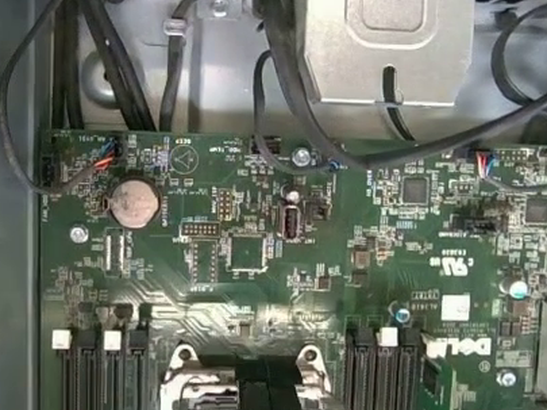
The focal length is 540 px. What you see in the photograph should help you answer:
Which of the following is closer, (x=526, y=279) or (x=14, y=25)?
(x=14, y=25)

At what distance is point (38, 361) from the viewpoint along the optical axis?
23.1 centimetres

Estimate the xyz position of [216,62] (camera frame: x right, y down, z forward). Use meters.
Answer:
(-0.026, -0.064, 0.239)

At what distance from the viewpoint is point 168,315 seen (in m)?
0.236

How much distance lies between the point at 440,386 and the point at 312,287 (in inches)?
2.59

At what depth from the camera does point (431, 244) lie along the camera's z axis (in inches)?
9.81

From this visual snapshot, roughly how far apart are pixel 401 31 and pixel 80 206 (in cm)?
14.8

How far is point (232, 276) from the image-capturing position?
0.238m

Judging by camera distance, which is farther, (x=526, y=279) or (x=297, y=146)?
(x=526, y=279)

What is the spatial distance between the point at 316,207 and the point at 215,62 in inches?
3.13

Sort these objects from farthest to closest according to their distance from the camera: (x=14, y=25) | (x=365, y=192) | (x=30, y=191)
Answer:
(x=365, y=192) → (x=30, y=191) → (x=14, y=25)

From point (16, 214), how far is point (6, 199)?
14 mm

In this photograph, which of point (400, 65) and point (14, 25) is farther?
point (14, 25)

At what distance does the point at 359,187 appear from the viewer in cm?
24.1

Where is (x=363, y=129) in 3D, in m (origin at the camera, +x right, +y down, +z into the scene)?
(0.042, -0.035, 0.251)

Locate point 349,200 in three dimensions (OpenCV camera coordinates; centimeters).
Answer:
(3.3, -0.2, 24.1)

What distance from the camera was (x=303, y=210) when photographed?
0.236 m

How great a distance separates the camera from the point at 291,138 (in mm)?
233

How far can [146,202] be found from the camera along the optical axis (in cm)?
22.3

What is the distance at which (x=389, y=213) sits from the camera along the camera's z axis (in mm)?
245

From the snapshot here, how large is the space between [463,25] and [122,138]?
0.459 ft

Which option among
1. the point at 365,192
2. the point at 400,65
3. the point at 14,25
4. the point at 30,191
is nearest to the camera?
the point at 400,65

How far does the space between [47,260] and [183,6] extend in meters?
0.125
